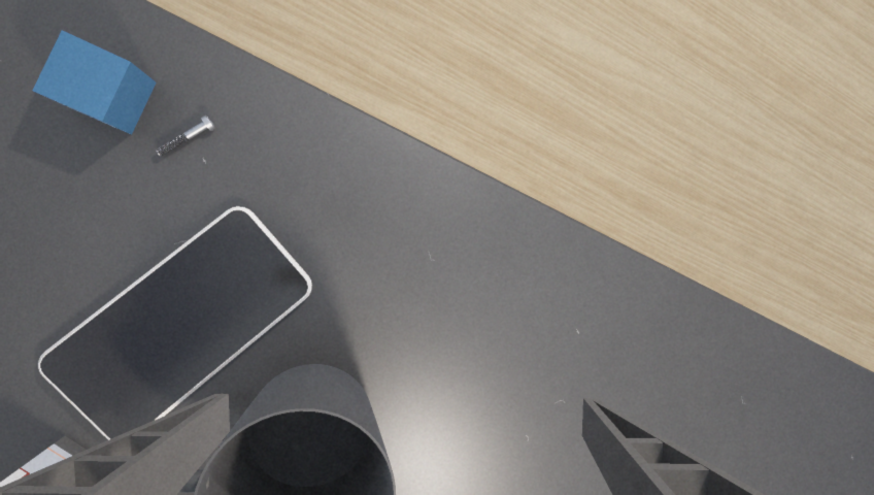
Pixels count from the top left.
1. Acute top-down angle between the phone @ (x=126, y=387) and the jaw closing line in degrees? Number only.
40
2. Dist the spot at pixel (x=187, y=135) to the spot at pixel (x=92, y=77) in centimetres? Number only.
5.3
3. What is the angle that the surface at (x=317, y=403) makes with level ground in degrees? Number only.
88
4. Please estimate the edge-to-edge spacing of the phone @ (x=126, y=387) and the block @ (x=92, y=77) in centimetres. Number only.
7.2
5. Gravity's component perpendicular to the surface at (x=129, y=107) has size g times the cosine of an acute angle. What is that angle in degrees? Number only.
90
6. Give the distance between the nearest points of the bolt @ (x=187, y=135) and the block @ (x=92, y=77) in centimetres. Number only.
1.8
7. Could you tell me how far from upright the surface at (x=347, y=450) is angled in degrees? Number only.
90
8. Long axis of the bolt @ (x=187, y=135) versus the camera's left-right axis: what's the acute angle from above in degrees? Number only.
34
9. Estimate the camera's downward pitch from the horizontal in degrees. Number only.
79
